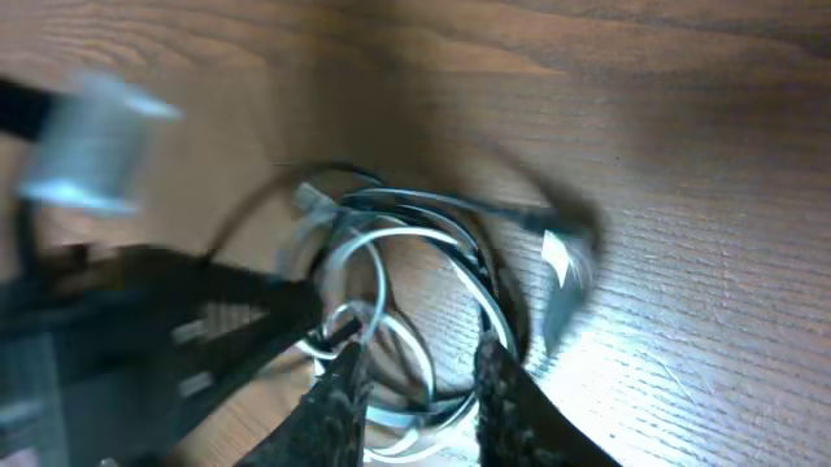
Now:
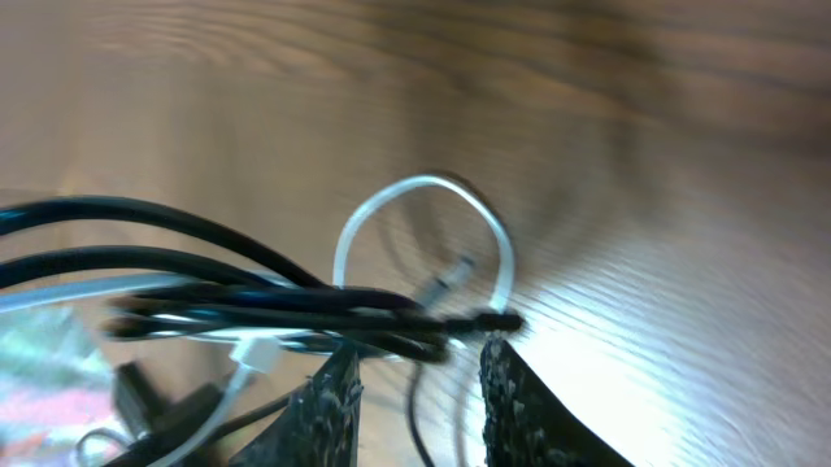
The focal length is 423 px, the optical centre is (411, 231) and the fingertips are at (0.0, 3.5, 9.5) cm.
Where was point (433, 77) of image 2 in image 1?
[344, 51]
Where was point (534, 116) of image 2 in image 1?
[454, 81]
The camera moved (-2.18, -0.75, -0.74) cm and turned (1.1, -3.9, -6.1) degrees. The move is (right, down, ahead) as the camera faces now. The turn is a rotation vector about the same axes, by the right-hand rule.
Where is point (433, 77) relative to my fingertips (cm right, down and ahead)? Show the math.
Same point in image 1: (344, 51)
Lens distortion: small
With the camera's turn undone = (344, 51) rotated by (-1.1, 3.9, 6.1) degrees = (392, 57)
Disparity in x = 392 - 433 = -41 px
Pixels from centre = 392 - 411 = -19 px
Depth = (focal length × move right - pixels from centre × move ahead) / disparity = (423 × (-2.18) - (-19) × (-0.74)) / (-41) = (-922.14 - 14.06) / (-41) = -936.2 / (-41) = 22.8 cm
Right of the camera = (x - centre x) × depth / focal length = (433 - 411) × 22.8 / 423 = 1.2 cm
Down from the camera = (y - centre y) × depth / focal length = (77 - 231) × 22.8 / 423 = -8.3 cm
Offset = (right, down, depth) - fingertips = (1.2, -8.3, 22.8) - (0.0, 3.5, 9.5) = (1.2, -11.8, 13.3) cm
Would the fingertips close on that exact spot? no
